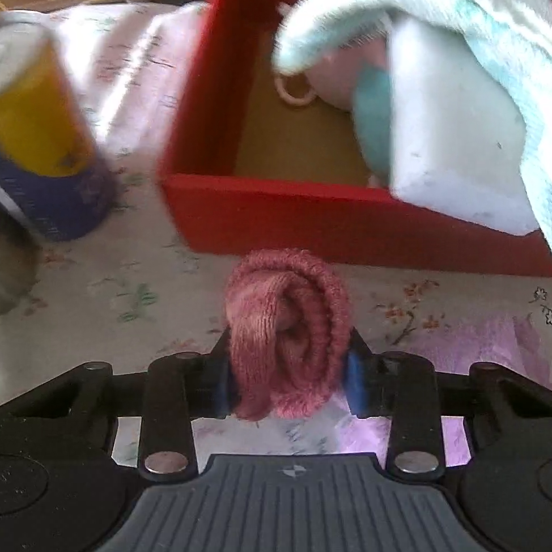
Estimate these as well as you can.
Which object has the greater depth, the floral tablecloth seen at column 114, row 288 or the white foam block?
The more distant is the floral tablecloth.
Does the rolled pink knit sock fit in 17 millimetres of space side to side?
No
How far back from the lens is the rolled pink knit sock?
127 millimetres or so.
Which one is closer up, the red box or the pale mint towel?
The pale mint towel is nearer.
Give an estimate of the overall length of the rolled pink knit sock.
55 millimetres, roughly.
